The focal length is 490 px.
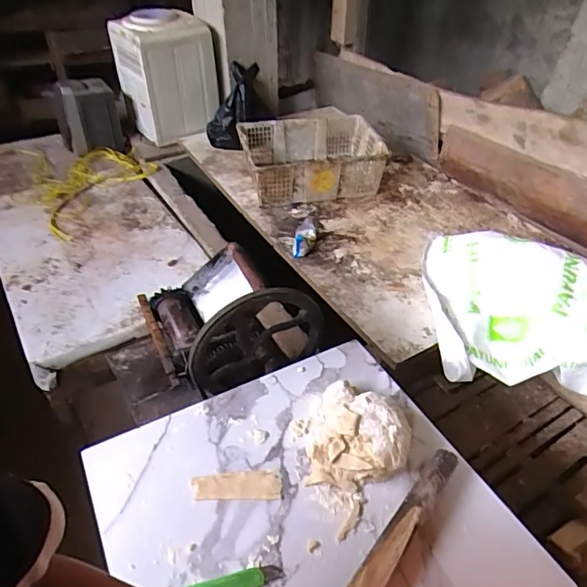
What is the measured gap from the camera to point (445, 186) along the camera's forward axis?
1.783 metres

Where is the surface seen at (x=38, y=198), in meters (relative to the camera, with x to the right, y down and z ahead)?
(-0.855, -0.320, 1.692)

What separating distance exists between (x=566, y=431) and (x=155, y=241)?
49.07 inches

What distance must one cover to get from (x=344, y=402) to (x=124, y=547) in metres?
0.345

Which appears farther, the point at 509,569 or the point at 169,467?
the point at 169,467

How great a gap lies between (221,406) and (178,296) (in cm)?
26.8

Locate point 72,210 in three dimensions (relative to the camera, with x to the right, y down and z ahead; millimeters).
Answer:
(-714, -268, 1624)

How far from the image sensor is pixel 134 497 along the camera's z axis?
68.0cm

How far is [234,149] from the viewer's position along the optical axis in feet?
5.986

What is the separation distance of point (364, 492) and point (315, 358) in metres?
0.255

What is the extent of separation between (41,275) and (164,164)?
645 millimetres

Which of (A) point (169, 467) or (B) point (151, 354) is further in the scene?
(B) point (151, 354)

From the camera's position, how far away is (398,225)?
1545 mm

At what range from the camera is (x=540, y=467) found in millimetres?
1113

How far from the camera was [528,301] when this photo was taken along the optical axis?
43.92 inches

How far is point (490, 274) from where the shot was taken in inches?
45.97

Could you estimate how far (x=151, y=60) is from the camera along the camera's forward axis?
1626mm

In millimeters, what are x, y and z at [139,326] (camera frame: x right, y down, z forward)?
(-388, 83, 1256)

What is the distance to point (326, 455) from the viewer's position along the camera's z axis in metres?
0.693

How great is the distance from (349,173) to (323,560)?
1230 millimetres

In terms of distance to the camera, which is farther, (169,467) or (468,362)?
(468,362)

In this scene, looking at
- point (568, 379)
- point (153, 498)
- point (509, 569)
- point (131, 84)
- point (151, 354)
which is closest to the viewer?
point (509, 569)

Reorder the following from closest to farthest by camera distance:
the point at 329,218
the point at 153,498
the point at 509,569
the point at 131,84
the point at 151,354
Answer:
the point at 509,569, the point at 153,498, the point at 151,354, the point at 329,218, the point at 131,84
